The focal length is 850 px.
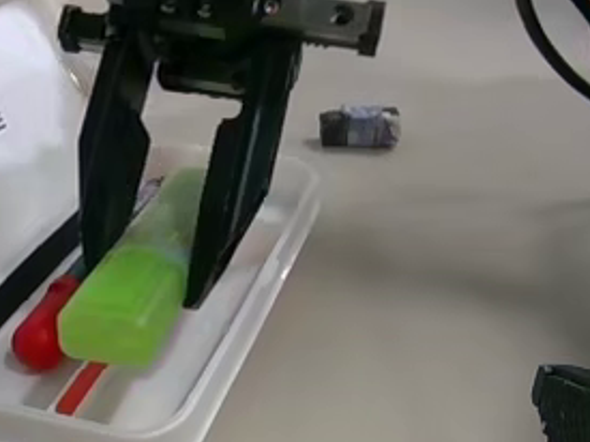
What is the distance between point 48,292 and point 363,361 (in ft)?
0.358

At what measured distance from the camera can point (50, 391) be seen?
25.0 cm

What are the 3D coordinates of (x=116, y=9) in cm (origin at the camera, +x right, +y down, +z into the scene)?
(-4.9, -5.8, 23.7)

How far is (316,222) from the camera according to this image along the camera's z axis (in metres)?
0.365

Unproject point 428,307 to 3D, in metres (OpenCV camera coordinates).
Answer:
(0.048, 0.032, 0.316)

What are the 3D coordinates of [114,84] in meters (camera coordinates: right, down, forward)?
(-0.051, -0.038, 0.241)

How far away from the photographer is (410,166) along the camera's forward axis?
1.383 feet

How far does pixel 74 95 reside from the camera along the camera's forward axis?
348mm

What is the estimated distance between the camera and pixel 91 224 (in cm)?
23.9

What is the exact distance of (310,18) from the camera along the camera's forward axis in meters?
0.227

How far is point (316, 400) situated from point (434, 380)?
0.136 feet

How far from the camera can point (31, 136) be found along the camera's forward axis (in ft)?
1.044

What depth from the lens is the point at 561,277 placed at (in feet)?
1.130

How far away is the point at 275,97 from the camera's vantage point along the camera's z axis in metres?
0.236

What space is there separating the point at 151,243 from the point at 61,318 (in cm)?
3.8
